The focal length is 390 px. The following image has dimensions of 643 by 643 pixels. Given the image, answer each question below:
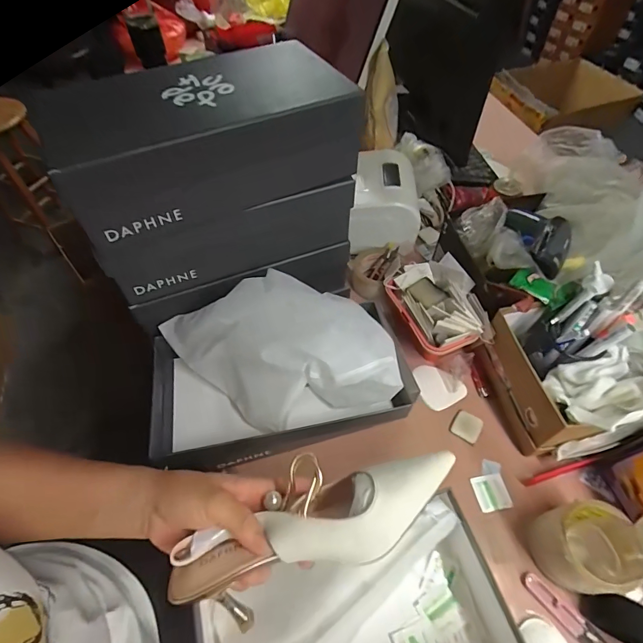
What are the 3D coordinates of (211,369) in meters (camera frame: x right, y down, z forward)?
(-0.136, 0.060, 0.478)

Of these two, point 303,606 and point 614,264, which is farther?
point 614,264

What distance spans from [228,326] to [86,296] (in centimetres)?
145.8

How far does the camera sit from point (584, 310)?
531 millimetres

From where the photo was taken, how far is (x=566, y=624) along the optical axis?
433mm

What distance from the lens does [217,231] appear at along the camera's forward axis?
1.419ft

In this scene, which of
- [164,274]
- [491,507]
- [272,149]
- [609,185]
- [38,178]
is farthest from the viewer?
[38,178]

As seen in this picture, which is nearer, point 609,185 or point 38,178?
point 609,185

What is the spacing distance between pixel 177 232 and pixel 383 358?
0.251 meters

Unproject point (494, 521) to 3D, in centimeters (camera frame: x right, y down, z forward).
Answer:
(22.5, 26.1, 50.3)

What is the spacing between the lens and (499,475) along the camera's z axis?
0.534 meters

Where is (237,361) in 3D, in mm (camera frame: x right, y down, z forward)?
(-98, 47, 448)

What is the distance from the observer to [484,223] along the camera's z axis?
0.616m

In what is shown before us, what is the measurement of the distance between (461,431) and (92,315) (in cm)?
157.8

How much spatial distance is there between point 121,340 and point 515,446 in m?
1.518

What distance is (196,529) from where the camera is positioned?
30.3cm

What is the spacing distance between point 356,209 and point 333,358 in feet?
1.182

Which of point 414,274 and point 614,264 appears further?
point 414,274

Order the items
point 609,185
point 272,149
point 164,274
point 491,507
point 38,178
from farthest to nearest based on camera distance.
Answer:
point 38,178 > point 609,185 > point 491,507 > point 164,274 > point 272,149

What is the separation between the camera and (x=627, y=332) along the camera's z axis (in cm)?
48.5

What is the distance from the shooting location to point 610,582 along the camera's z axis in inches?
15.65

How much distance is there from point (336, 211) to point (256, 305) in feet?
0.536

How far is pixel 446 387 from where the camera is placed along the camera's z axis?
608 millimetres
